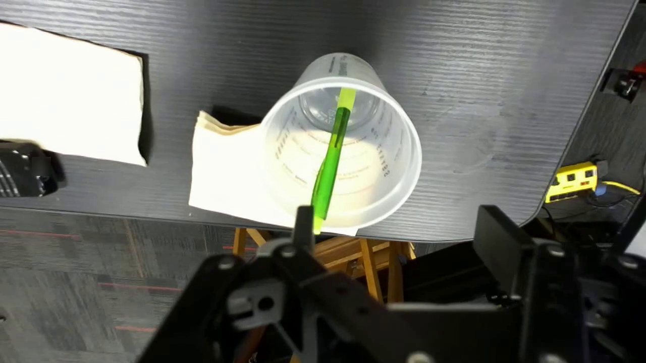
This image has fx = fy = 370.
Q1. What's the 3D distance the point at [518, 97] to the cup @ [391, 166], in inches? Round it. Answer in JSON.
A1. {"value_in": 5}

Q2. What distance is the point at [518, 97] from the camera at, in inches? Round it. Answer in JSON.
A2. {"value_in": 12}

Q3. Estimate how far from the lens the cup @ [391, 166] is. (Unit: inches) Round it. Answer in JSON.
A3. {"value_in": 9}

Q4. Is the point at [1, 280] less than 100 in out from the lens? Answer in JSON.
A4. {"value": true}

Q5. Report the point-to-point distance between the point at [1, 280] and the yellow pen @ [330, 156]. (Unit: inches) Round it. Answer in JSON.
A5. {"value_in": 93}

